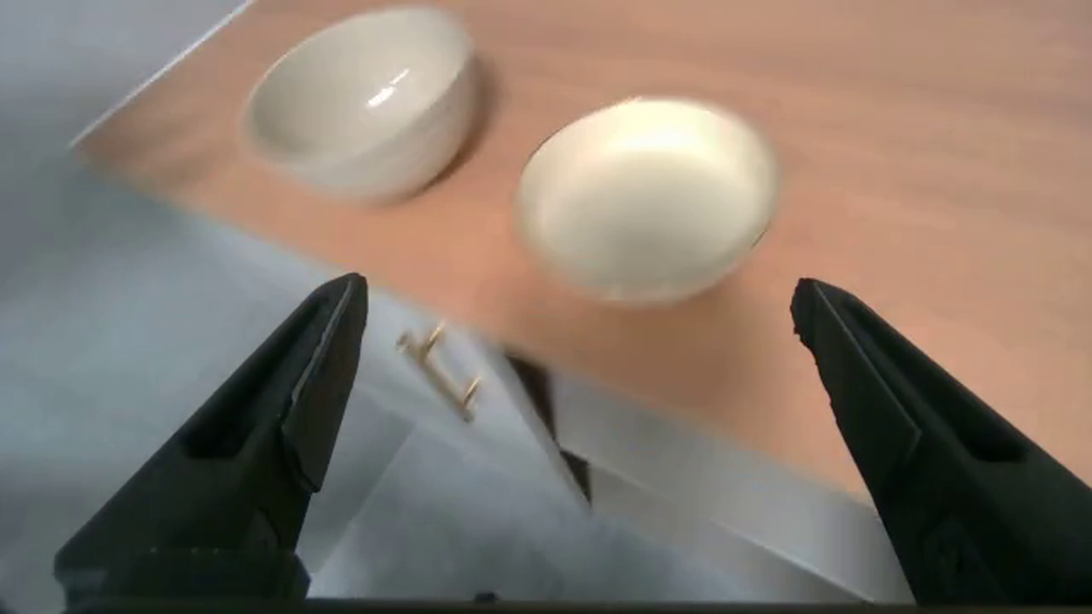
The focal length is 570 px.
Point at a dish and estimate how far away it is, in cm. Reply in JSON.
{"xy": [647, 196], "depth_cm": 32.5}
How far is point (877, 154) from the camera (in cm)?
32.2
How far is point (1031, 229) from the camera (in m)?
0.278
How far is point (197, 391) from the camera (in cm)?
72.8
